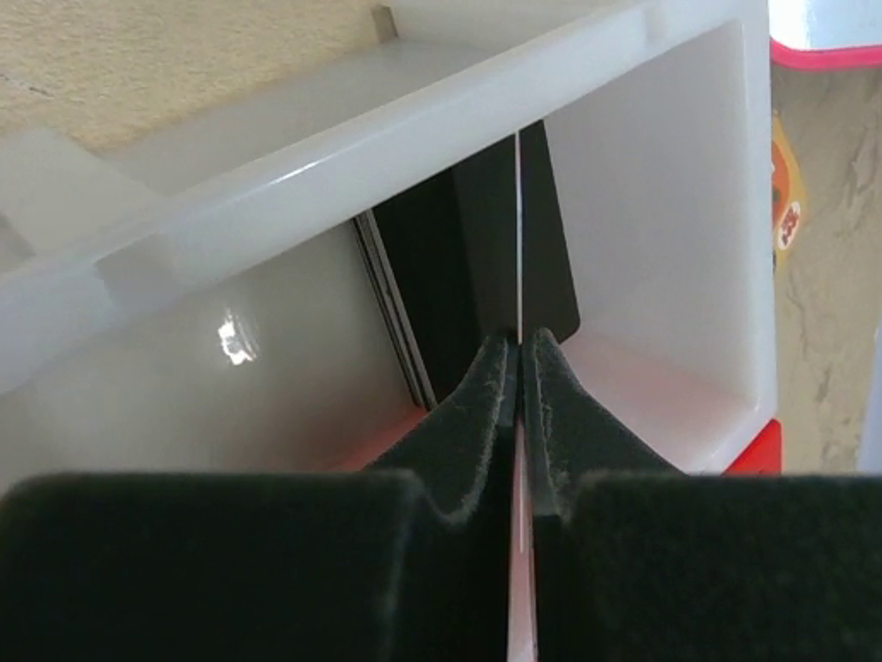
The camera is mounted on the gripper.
- which way to nudge the arm for the white bin at (118, 321), left or right
Answer in JSON.
- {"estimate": "left"}
- Along the viewing direction, how far away is the white bin at (118, 321) in mm? Answer in JSON.
- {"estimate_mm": 78}
